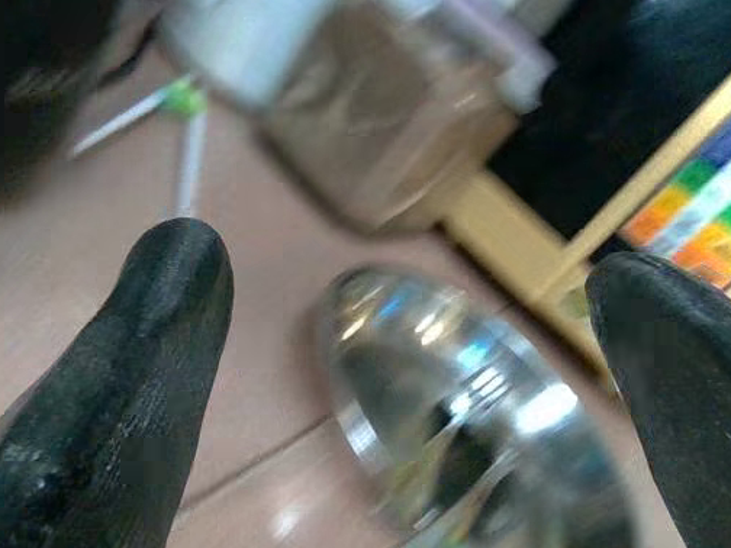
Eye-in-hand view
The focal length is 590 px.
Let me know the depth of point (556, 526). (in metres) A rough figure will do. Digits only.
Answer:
0.24
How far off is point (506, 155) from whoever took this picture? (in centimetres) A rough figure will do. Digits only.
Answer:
40
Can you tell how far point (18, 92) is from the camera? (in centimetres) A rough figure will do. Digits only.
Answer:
17
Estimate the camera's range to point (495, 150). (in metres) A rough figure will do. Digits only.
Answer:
0.38
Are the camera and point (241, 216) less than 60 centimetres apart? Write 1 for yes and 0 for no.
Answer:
1
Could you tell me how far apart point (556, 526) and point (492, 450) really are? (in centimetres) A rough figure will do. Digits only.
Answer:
4
